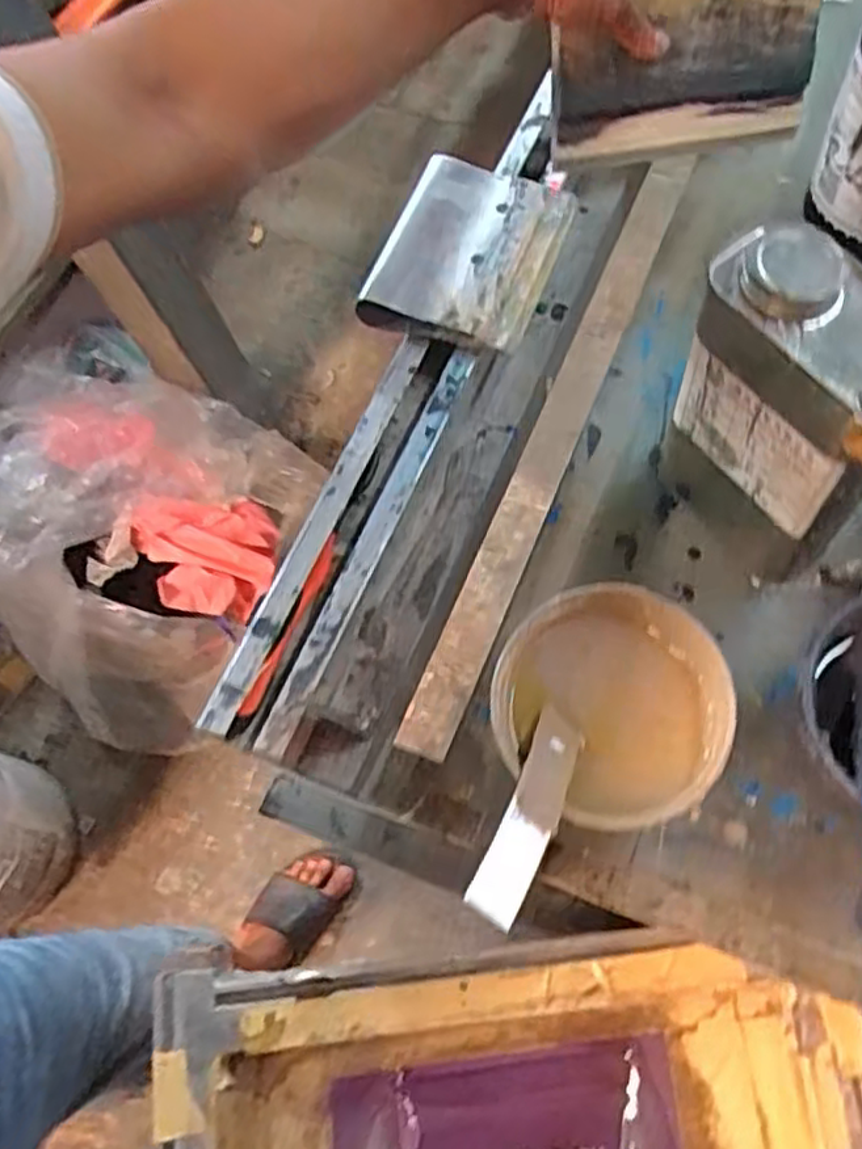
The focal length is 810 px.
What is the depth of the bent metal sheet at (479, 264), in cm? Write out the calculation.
Edges: (500, 175), (432, 337)
Actual size ≈ 11.4 cm
Size in the image = sqrt((500 - 432)^2 + (337 - 175)^2) = 176 px
Distance = focal length * actual size / size in the image = 810 * 11.4 / 176 = 52.5 cm
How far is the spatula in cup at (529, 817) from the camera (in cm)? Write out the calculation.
Edges: (569, 721), (487, 918)
Actual size ≈ 9.7 cm
Size in the image = sqrt((569 - 487)^2 + (918 - 721)^2) = 213 px
Distance = focal length * actual size / size in the image = 810 * 9.7 / 213 = 36.9 cm
